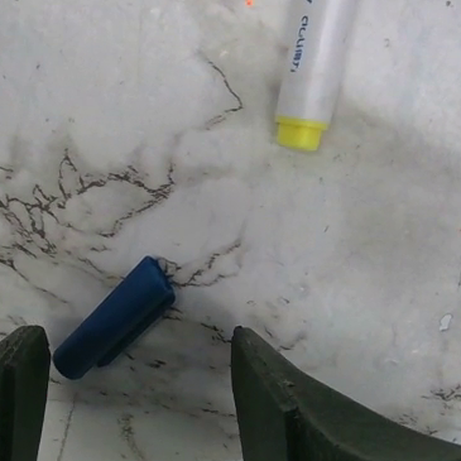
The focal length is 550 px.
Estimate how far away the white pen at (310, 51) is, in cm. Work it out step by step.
Actual size ≈ 1.3 cm
Endpoints: (290, 47), (345, 60)
Size in the image = √((345 − 290)² + (60 − 47)²) = 57 px
Depth = focal length × actual size / size in the image = 550 × 1.3 / 57 = 12.5 cm
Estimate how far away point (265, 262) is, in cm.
14.8
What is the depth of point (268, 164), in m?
0.141
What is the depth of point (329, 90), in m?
0.124
